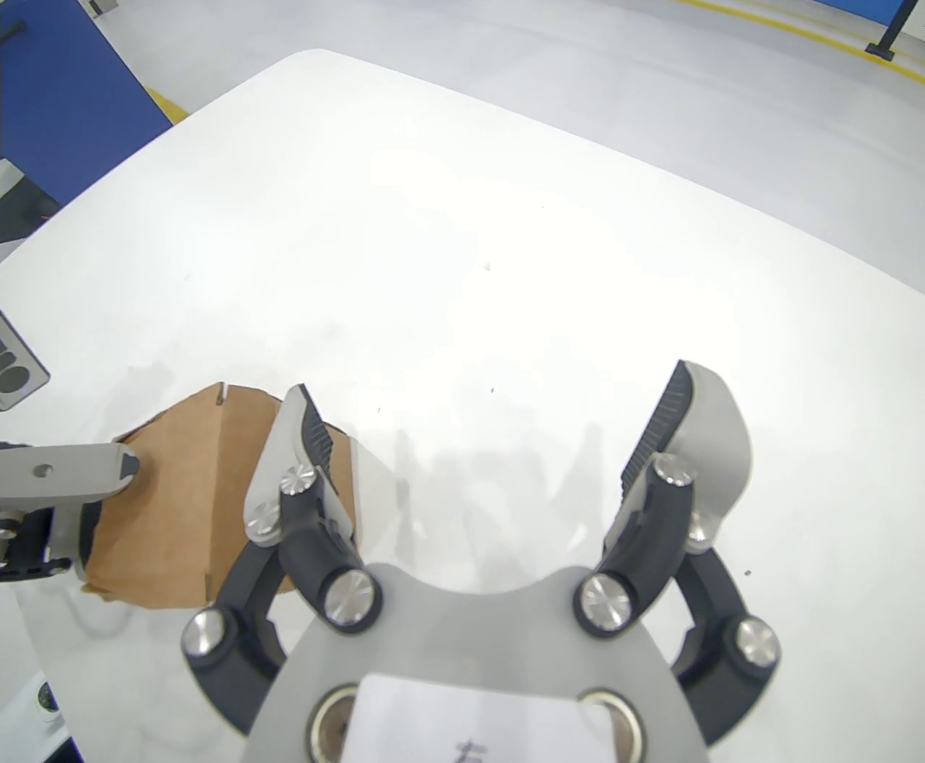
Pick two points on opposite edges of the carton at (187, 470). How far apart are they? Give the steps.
Real size: about 8.8 cm
Opposite edges: (152, 608), (209, 387)
Size in the image = sqrt((209 - 152)^2 + (608 - 387)^2) = 228 px
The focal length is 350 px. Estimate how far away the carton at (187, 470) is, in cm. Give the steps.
Distance from the camera = focal length * real size / size in the image = 350 * 8.8 / 228 = 13.5 cm
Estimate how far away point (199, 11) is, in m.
2.687
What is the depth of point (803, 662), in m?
0.159
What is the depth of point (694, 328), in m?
0.244
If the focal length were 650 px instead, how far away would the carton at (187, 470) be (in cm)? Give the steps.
Distance from the camera = focal length * real size / size in the image = 650 * 8.8 / 228 = 25.1 cm
